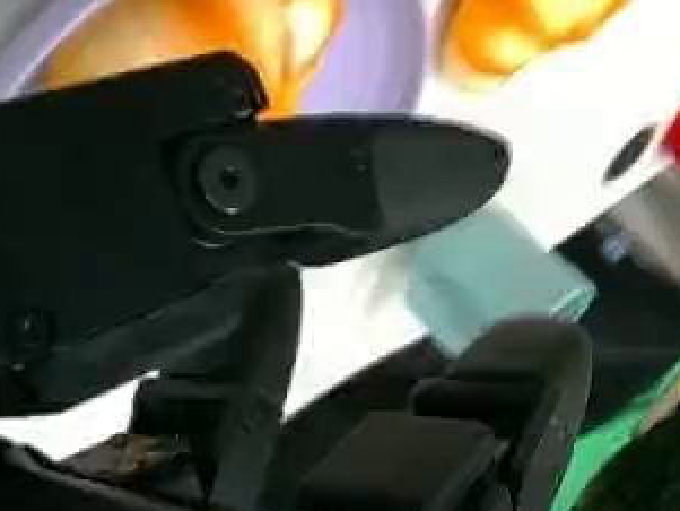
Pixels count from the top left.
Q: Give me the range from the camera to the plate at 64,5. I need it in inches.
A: 9.2
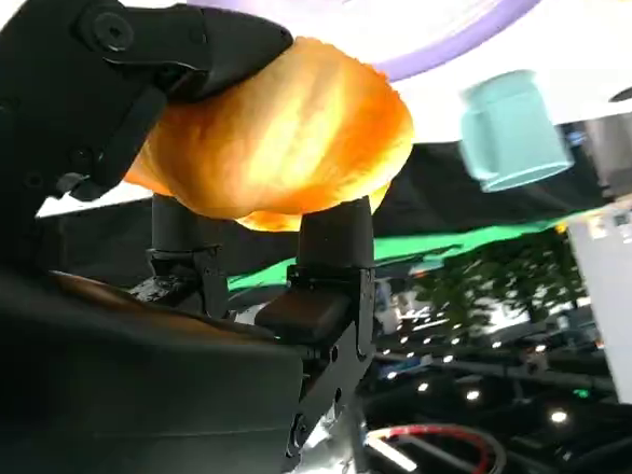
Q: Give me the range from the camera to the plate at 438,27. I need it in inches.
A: 10.5
